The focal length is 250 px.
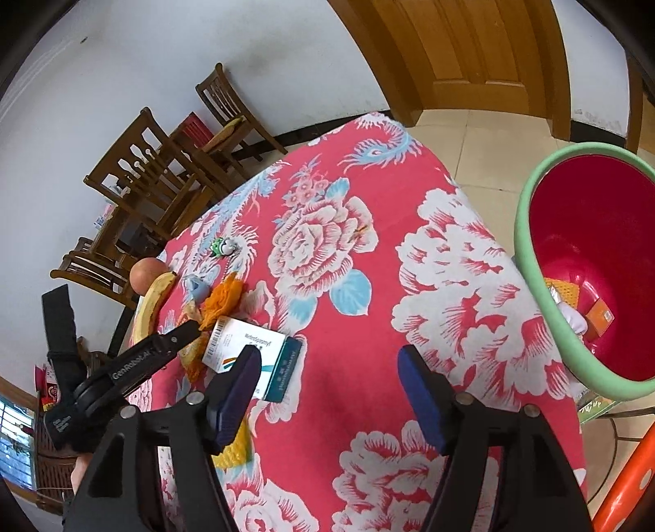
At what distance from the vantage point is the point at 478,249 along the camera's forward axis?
14.6cm

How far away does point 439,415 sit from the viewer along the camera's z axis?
0.07 meters

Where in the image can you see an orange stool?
[626, 483]

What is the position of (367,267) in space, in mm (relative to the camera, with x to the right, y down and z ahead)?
(29, -13, 185)

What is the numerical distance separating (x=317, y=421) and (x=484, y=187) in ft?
3.23

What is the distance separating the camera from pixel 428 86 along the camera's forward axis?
100.8 cm

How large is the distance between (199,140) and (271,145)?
0.71 m

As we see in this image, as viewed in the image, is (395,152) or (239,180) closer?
(395,152)

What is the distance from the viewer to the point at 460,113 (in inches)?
40.09

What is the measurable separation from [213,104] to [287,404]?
83.95 inches

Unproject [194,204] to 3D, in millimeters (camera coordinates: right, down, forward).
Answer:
(-649, -386, 1051)

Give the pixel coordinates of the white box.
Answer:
[270, 343]

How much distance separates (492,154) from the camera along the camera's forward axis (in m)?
0.81

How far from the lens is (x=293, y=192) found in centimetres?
29.3

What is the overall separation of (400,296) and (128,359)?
0.19m

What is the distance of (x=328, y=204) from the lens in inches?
9.64

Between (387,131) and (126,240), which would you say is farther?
(126,240)

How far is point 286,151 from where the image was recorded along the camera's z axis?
1.73m

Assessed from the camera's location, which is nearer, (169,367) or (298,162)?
(169,367)
